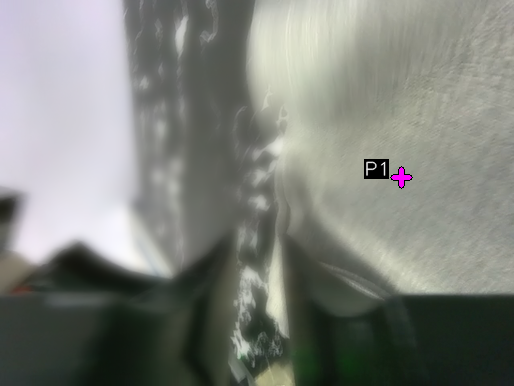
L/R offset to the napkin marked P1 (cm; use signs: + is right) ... 6
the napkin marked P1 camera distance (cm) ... 13
